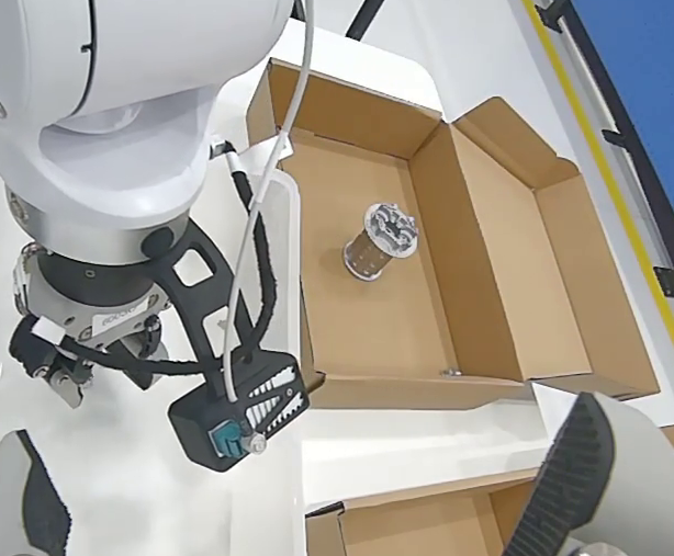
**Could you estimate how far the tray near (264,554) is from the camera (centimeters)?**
33.2 cm

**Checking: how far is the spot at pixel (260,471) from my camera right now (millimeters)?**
364 mm

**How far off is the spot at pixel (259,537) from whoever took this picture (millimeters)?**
342 mm

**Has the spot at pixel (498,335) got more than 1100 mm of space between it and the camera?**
Nope

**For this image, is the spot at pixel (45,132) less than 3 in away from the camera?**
Nope

